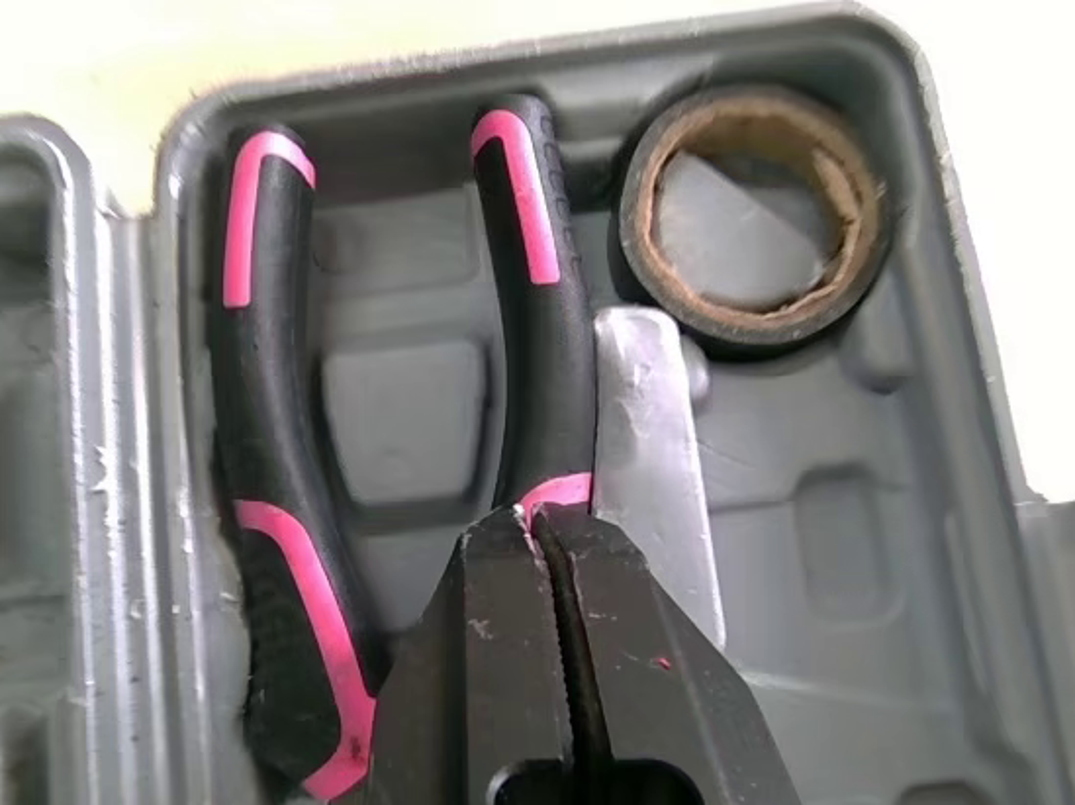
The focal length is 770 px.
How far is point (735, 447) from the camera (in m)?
0.110
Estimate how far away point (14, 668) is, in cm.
11.0
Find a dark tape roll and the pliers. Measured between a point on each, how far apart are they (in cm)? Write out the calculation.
Dark tape roll: pixel (778, 126), depth ≈ 11.3 cm
Pliers: pixel (320, 657), depth ≈ 9.8 cm
Difference in the image plane ≈ 9.9 cm
Depth difference = 11.3 - 9.8 = 1.5 cm
Straight-line distance = √(difference in the image plane² + depth difference²) = √(9.9² + 1.5²) = 10.0 cm
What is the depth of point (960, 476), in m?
0.105
